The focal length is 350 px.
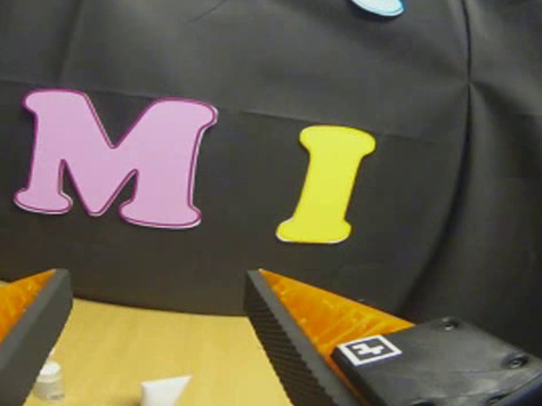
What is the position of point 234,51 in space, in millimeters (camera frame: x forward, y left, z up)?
(600, 54, 323)

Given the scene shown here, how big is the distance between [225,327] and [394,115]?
25.90 inches

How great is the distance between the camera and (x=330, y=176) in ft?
2.362

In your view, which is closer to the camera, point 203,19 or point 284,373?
point 284,373

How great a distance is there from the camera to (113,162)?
0.596 metres

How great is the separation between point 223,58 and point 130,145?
0.850ft

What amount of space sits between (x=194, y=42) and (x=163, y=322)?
67.7 cm

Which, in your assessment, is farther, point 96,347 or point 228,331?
point 228,331

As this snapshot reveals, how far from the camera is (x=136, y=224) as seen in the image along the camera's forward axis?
2.120 feet

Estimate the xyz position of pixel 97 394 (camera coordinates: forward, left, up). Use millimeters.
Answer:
(418, 234, -367)

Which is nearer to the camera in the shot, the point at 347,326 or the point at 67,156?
the point at 347,326

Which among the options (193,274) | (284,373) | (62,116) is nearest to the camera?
(284,373)

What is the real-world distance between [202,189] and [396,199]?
46.1cm

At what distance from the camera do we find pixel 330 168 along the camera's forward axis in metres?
0.715

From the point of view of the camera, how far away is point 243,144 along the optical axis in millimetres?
653

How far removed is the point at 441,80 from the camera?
0.742 meters

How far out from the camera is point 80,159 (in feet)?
1.888

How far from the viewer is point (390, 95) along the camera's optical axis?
2.331 ft

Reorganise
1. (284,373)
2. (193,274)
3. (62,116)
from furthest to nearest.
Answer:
(193,274) → (62,116) → (284,373)

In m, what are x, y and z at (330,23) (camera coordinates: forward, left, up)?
(0.633, -0.159, 0.413)

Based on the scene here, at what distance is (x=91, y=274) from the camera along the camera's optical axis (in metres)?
0.660

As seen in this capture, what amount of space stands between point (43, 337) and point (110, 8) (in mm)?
664

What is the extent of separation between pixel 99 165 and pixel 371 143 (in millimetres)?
568
